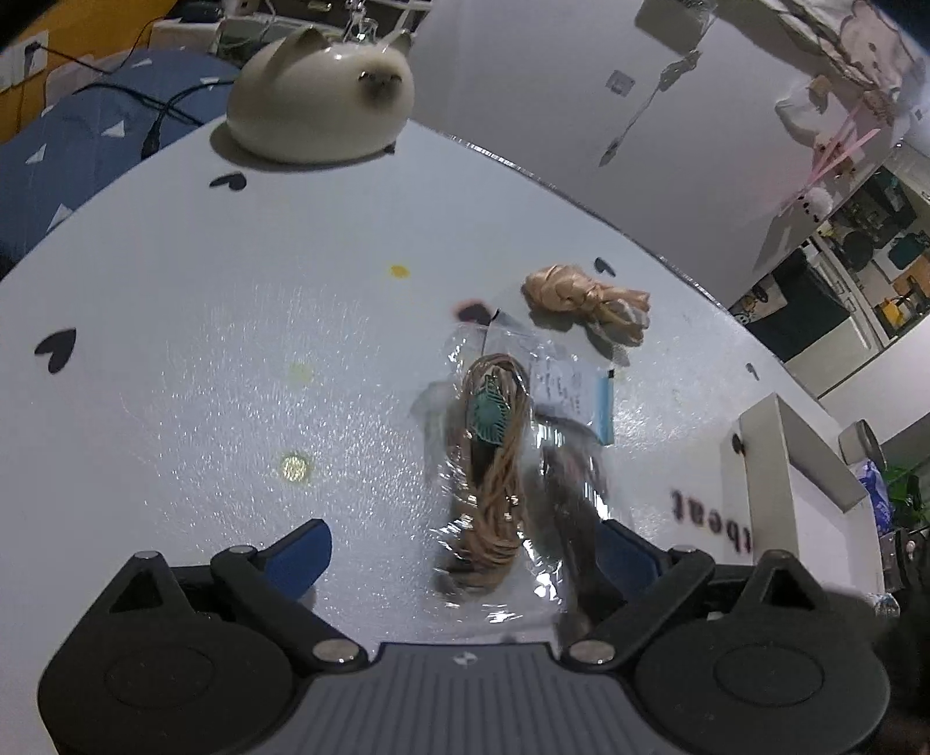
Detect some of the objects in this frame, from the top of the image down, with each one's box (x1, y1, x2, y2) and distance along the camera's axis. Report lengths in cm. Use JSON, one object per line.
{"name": "white cat-shaped pot", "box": [227, 27, 414, 164], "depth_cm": 24.1}
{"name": "black cable", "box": [141, 80, 234, 160], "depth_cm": 37.4}
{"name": "beige hair tie", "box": [524, 265, 650, 346], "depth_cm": 31.4}
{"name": "clear plastic bag", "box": [434, 324, 610, 642], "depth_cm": 21.6}
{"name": "white open box", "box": [739, 394, 884, 593], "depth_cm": 38.6}

